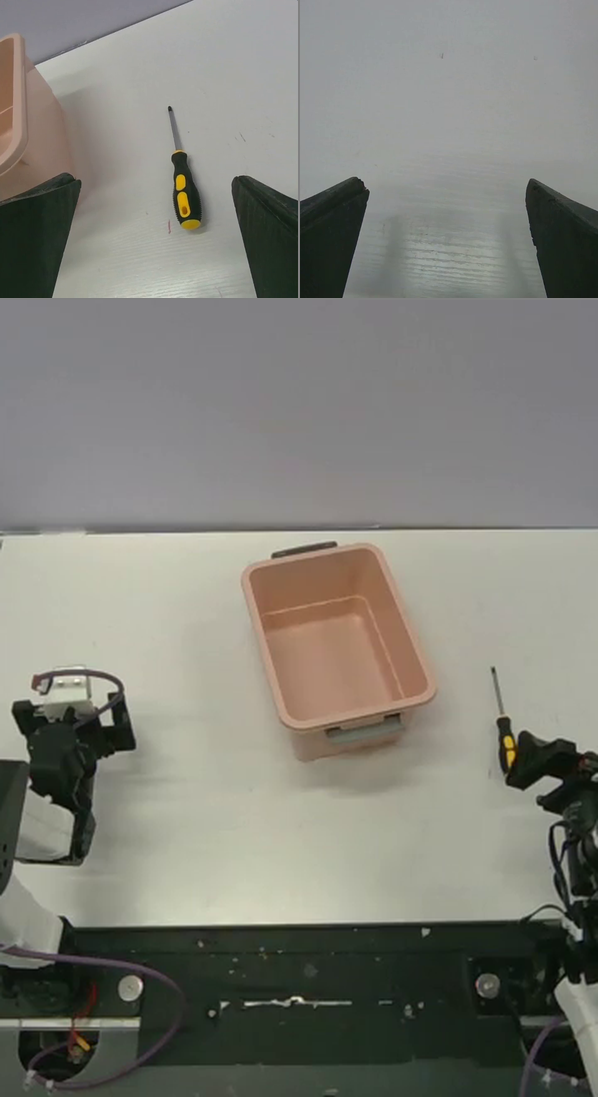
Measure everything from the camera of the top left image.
Left or right of the claw is the screwdriver seen at (182, 182)?
1: right
2: left
-> 1
Would the screwdriver seen at (182, 182) remain out ahead of the end effector after it moves 17cm forward?
1: No
2: Yes
-> 1
